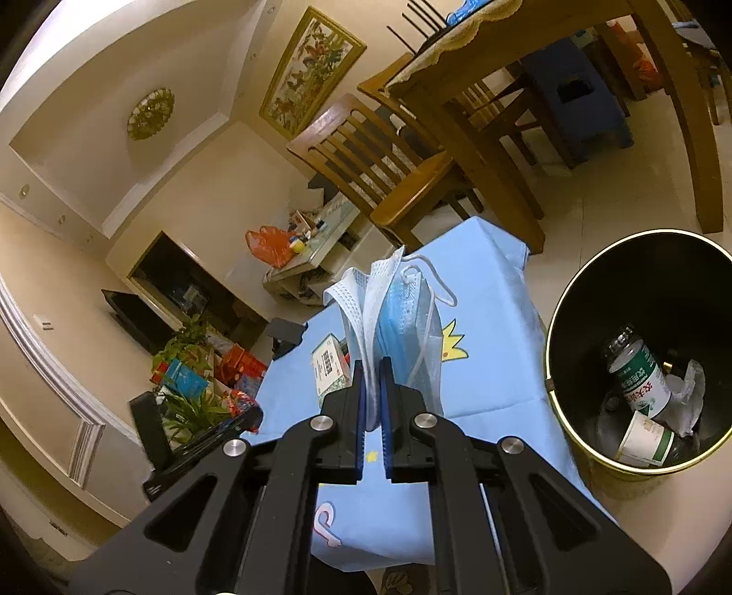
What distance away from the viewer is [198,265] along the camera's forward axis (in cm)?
319.9

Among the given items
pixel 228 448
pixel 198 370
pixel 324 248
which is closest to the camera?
pixel 228 448

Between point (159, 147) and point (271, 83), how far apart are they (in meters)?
1.66

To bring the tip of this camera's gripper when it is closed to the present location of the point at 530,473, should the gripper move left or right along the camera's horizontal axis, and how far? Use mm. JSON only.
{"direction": "right", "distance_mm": 40}

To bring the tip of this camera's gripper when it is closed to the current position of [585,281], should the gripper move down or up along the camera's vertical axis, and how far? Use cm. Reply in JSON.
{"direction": "up", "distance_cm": 5.1}

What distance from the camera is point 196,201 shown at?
309.7 centimetres

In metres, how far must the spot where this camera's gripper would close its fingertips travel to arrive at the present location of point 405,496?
0.15

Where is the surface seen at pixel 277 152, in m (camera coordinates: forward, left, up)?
(3.638, 1.373, 2.109)

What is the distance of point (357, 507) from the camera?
21.1 centimetres

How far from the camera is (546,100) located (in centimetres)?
82.3

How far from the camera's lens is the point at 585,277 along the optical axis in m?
0.24

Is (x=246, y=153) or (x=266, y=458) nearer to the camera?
(x=266, y=458)

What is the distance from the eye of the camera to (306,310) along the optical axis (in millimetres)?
2586

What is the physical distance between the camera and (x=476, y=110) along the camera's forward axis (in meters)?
1.19

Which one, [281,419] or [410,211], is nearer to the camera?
[281,419]

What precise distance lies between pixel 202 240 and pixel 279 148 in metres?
1.71

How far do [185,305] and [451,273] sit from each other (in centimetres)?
384.1

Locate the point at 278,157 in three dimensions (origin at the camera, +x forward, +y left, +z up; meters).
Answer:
(3.647, 1.336, 2.020)

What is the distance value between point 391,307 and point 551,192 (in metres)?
1.30

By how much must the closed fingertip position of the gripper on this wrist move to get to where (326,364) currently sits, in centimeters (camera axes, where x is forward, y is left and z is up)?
(24.3, 5.9, -5.7)

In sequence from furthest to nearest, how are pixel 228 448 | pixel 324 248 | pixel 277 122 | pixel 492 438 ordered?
pixel 277 122 > pixel 324 248 > pixel 492 438 > pixel 228 448

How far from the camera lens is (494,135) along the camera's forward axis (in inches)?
33.24

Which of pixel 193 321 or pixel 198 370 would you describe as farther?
pixel 193 321

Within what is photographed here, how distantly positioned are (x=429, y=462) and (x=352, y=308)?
8.1 centimetres

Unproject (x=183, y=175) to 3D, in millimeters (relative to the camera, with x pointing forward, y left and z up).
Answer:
(2981, 2557, 1643)

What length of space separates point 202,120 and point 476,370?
4332 millimetres

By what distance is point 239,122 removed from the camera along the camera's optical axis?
331.5 cm
